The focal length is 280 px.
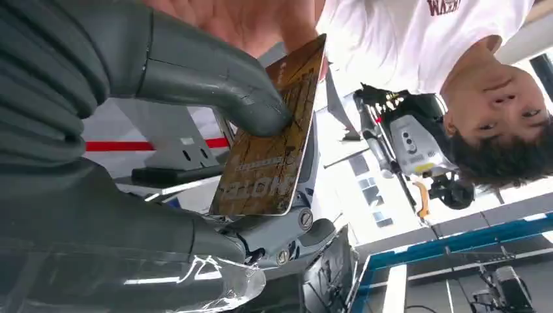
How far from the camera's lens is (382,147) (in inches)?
70.39

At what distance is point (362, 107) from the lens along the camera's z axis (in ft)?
5.93

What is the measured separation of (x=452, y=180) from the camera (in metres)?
1.78

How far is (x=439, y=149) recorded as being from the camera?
157.4cm
